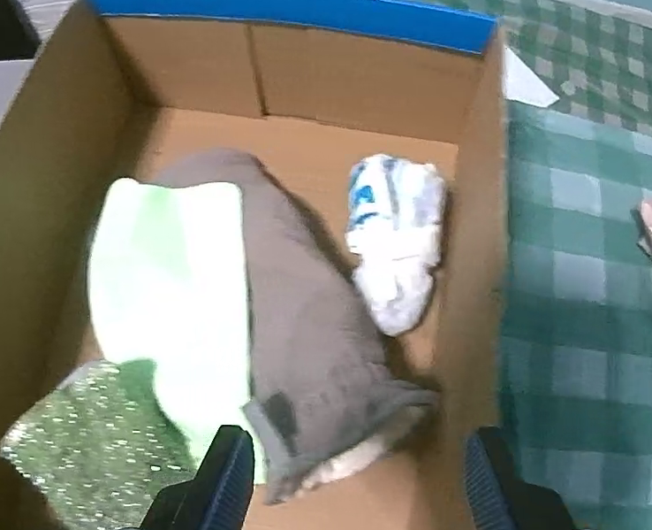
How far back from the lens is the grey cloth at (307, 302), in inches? around 9.5 inches
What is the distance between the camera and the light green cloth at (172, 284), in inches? around 10.2 inches
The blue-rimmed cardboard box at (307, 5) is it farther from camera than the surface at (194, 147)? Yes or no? no
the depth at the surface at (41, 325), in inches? around 10.9 inches
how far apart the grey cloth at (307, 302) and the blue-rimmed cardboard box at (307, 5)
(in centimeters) around 14.4 centimeters
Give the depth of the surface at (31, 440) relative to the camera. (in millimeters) around 215 millimeters
